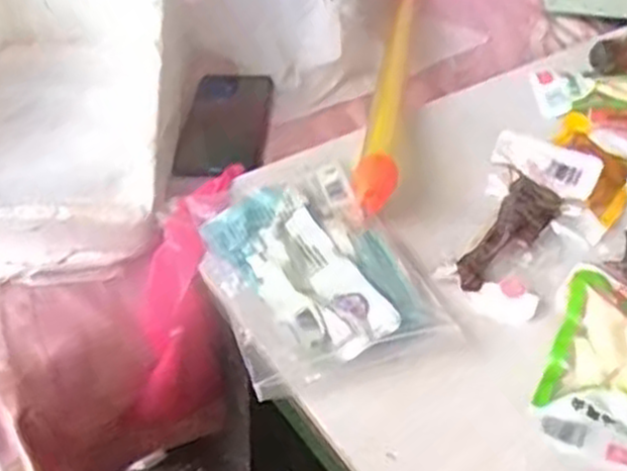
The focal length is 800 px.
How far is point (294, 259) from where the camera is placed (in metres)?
0.54

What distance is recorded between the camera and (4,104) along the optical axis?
28.22 inches

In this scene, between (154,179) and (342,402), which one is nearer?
(342,402)

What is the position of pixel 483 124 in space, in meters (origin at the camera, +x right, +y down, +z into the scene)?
(0.148, -0.096, 0.698)

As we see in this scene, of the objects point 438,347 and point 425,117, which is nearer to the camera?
point 438,347

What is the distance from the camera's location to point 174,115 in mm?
693

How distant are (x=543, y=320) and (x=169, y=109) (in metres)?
0.35

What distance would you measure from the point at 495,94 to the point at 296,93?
0.659 feet

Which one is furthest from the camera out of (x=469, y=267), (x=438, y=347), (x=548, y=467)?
(x=469, y=267)

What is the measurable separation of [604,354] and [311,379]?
186 mm

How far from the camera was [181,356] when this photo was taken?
0.63m

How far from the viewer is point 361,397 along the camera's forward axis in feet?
1.60

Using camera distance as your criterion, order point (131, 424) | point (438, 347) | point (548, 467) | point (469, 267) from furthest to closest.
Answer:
point (131, 424)
point (469, 267)
point (438, 347)
point (548, 467)

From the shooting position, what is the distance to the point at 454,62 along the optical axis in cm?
83.2

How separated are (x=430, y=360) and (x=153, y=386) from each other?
25.4 cm

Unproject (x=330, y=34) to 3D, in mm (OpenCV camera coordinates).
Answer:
(18, -214, 849)

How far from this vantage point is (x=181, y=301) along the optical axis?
589 millimetres

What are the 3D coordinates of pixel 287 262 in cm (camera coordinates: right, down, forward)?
(-1.8, 1.8, 54.2)

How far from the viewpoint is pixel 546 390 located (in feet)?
1.63

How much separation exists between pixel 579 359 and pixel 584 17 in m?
0.56

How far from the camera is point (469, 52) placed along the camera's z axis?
85.3 centimetres

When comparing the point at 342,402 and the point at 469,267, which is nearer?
the point at 342,402

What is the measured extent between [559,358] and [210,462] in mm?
582
